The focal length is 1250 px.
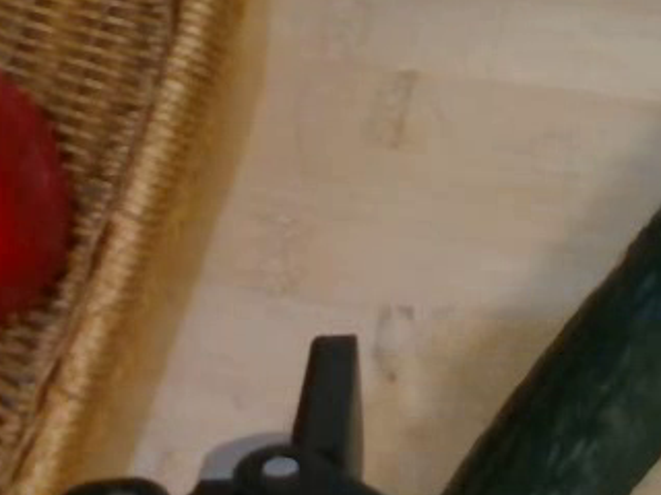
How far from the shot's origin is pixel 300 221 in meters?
0.37

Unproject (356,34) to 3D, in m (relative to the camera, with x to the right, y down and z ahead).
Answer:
(0.008, -0.064, 0.372)

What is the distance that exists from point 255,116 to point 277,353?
0.237ft

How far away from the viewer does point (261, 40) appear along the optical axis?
0.38m

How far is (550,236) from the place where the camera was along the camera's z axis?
1.150 feet

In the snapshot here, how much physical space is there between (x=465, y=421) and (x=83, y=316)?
11.3 centimetres

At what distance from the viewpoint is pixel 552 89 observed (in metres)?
0.35

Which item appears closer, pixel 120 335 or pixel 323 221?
pixel 120 335

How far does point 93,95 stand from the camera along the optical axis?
0.38m

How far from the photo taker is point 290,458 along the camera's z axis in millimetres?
134

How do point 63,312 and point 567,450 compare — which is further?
point 63,312

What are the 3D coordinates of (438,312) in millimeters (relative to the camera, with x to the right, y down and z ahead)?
(31, 19, 359)

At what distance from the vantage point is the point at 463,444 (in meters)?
0.35

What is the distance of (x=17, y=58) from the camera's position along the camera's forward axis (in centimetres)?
39.2

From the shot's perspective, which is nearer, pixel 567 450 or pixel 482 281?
pixel 567 450

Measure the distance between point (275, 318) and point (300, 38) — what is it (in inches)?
3.36

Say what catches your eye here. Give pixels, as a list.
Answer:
- wicker basket (151,73)

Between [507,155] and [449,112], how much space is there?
0.02m
